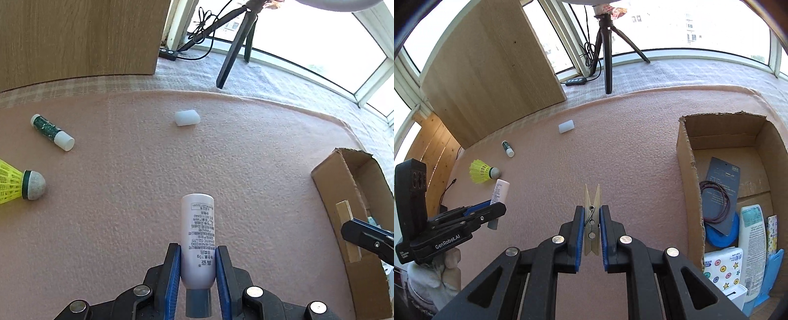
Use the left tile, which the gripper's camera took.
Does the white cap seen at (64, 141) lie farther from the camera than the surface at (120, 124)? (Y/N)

N

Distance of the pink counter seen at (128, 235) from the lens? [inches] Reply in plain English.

The pink counter seen at (128, 235) has a depth from the camera of 6.6 inches.

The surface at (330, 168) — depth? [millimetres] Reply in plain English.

From the lens, the surface at (330, 168) is about 259 millimetres away.

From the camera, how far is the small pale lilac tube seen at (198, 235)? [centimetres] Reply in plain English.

The estimated depth of the small pale lilac tube seen at (198, 235) from the camera is 10.8 centimetres.

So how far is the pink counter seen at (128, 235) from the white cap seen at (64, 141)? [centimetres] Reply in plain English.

A straight line from the pink counter seen at (128, 235) to the white cap seen at (64, 141) would be 11.8 centimetres long.

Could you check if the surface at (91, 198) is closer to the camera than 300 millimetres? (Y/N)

Y

